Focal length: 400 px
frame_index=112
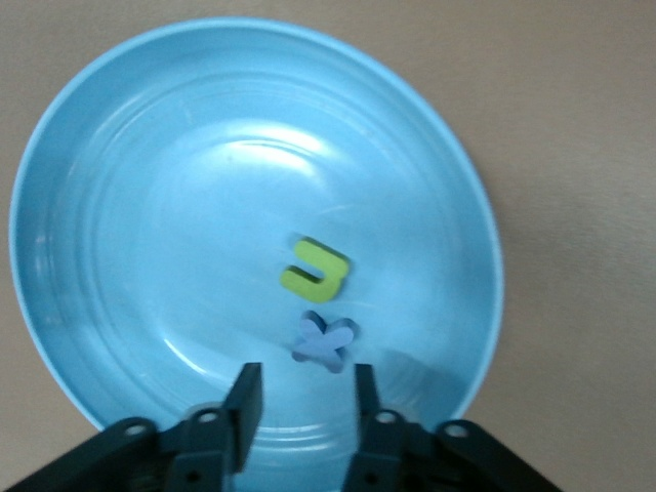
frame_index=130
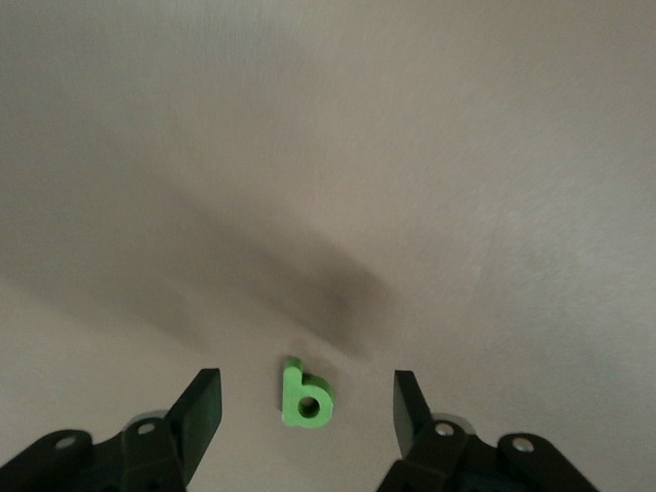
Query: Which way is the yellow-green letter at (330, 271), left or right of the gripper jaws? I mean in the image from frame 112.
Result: Right.
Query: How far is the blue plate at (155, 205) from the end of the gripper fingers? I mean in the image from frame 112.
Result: 0.105 m.
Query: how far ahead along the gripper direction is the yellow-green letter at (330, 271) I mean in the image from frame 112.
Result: 0.006 m.
